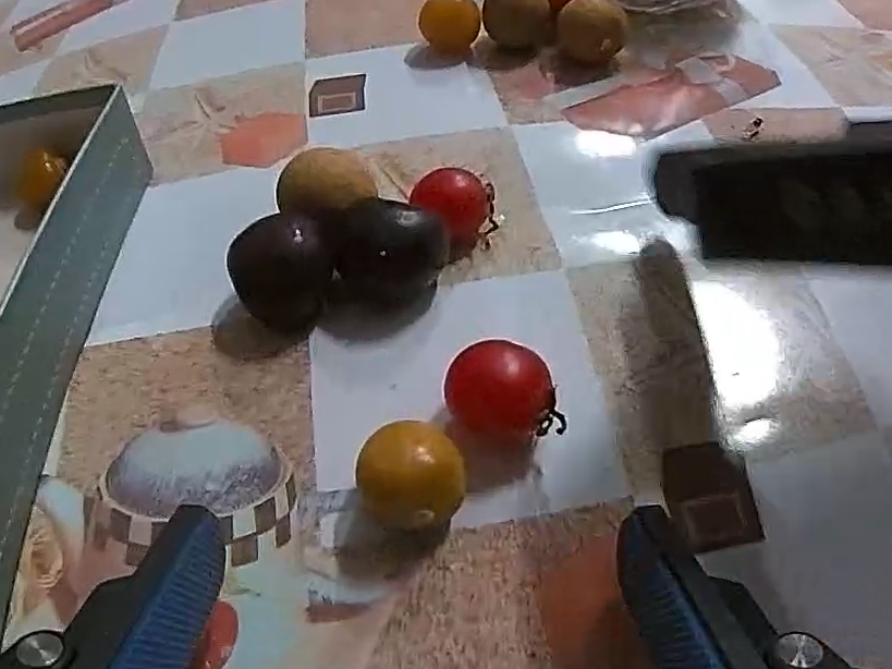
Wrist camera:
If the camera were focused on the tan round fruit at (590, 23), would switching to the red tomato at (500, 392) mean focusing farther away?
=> no
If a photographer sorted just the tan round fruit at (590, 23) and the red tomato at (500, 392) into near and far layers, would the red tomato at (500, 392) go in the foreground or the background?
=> the foreground
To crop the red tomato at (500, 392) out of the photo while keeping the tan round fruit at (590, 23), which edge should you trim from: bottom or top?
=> bottom
